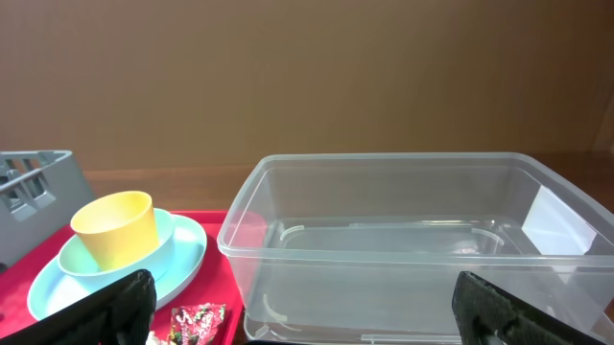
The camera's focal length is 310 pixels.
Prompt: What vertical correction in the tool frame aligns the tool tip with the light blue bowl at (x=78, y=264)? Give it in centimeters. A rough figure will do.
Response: 15 centimeters down.

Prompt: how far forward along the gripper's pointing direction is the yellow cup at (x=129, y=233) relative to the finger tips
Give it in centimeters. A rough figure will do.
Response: Around 17 centimeters.

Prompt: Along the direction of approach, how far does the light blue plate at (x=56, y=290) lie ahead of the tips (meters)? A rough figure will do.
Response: Around 0.18 meters.

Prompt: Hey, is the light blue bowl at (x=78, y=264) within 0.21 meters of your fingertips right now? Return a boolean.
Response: False

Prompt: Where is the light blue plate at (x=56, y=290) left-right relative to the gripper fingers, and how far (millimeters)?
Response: 271 millimeters left.

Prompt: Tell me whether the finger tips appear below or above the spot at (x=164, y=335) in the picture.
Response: Above.

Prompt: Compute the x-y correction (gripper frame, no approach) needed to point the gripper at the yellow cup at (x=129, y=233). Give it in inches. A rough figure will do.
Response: 7 inches left, 4 inches down.

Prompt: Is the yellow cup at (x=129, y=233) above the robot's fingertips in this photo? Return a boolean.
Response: True.

